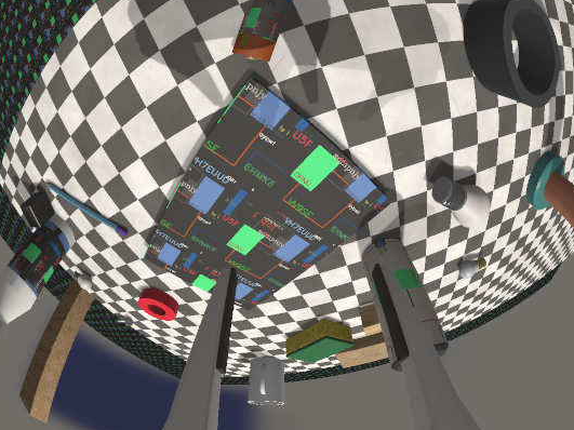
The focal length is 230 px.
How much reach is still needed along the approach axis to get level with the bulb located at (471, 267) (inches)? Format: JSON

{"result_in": 3.4}

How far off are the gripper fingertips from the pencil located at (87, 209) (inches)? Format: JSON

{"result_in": 10.6}

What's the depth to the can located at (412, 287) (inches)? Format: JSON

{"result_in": 7.0}

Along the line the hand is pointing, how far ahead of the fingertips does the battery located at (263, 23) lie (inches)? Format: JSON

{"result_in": 3.5}

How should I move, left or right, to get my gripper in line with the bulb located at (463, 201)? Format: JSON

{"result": "right"}

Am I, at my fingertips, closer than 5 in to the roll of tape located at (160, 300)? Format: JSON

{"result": false}

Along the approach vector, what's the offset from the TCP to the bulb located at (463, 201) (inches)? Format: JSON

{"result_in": 3.0}

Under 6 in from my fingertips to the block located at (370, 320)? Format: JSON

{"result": false}

